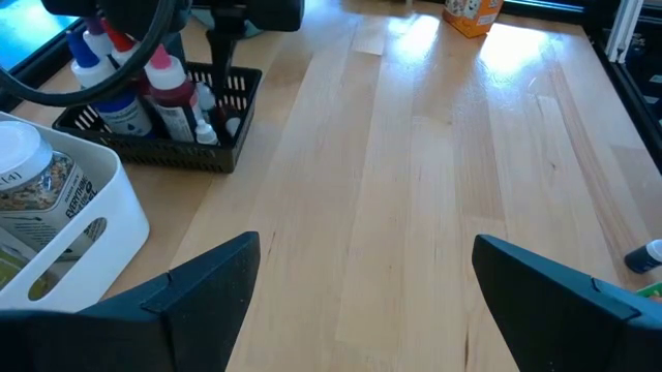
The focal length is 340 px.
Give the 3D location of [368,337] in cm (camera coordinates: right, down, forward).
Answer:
(2.6, 11.0, 24.7)

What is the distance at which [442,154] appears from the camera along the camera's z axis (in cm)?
36.3

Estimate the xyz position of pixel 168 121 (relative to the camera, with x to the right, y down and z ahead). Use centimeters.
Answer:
(-14.9, -6.1, 29.9)

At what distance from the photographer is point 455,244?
299 mm

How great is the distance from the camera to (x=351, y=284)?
0.27m

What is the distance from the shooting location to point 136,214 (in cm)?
25.3

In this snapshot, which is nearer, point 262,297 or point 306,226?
point 262,297

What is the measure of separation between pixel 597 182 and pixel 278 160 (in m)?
0.34

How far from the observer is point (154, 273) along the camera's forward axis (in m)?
0.26

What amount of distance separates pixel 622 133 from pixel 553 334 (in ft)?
1.53

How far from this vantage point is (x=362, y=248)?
0.29m

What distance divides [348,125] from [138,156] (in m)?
0.21

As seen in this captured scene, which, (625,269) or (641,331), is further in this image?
(625,269)

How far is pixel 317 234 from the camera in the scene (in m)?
0.29

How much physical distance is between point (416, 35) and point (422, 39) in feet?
0.04

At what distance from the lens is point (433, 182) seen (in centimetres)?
34.0

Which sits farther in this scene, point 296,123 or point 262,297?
point 296,123
